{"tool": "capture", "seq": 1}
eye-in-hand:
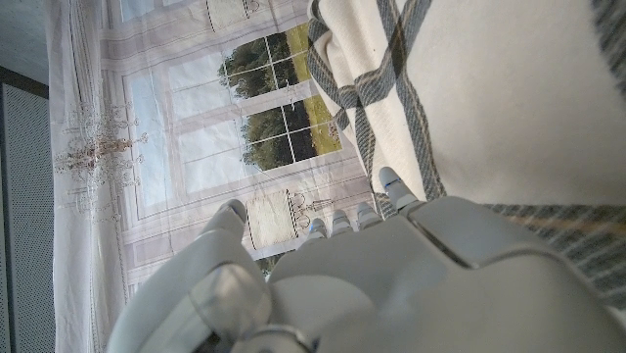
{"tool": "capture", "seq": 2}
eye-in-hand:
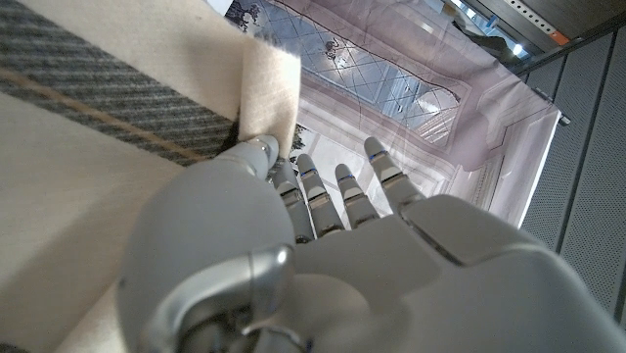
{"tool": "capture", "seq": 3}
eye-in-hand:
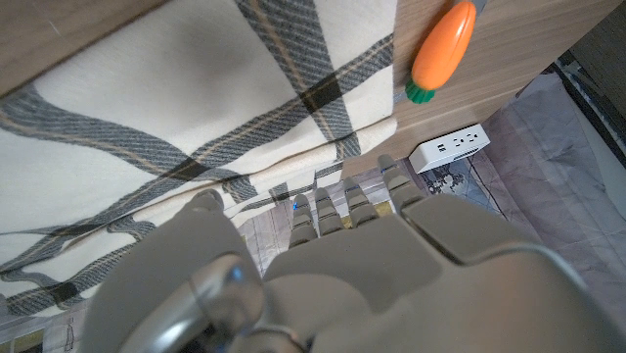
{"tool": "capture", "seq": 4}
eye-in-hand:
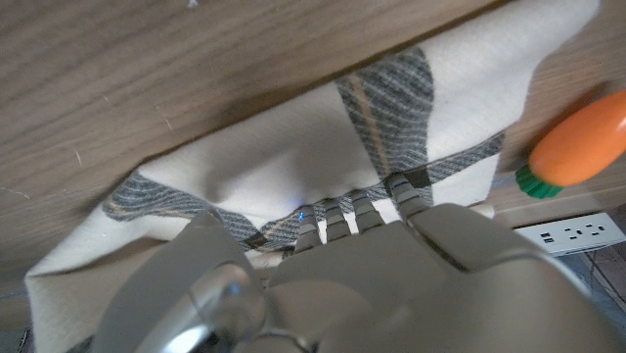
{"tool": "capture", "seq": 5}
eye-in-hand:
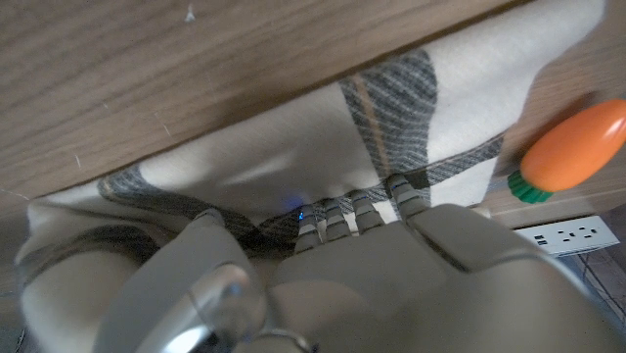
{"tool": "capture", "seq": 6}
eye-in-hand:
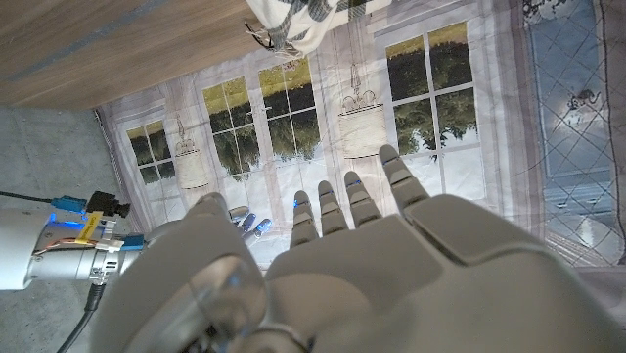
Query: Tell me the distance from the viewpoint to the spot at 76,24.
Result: roughly 14.5 inches
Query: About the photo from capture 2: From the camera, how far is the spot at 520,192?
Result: roughly 20.4 inches
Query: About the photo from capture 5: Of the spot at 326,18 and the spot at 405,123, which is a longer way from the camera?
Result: the spot at 405,123
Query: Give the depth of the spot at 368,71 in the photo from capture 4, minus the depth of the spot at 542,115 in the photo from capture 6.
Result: -13.8 inches
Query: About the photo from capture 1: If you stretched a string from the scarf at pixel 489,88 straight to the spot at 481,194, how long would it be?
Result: roughly 2.5 inches
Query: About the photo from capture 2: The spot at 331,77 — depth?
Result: roughly 18.7 inches
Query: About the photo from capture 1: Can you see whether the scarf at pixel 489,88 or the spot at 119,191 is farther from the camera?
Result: the spot at 119,191
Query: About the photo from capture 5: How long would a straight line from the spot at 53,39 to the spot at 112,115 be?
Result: roughly 1.1 inches
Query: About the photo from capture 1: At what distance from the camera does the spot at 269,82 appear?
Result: roughly 23.1 inches
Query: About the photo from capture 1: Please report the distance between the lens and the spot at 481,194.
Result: roughly 5.9 inches
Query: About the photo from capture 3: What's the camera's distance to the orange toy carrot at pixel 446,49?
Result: roughly 7.0 inches
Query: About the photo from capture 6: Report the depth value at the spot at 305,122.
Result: roughly 23.5 inches
